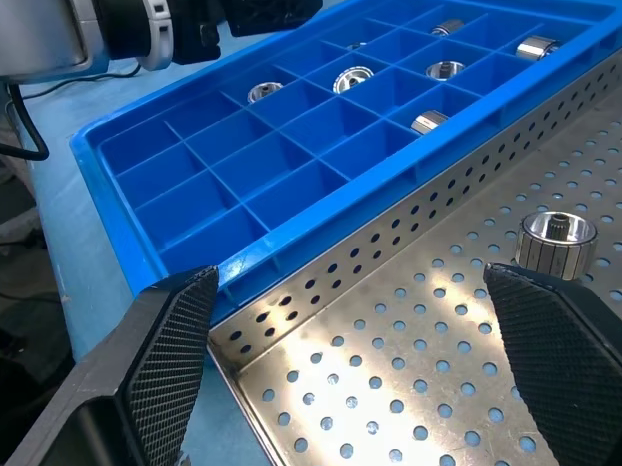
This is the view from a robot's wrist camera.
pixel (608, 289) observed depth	0.20 meters
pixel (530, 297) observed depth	0.08 meters
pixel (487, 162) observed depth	0.25 meters
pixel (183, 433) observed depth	0.08 meters
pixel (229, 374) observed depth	0.19 meters
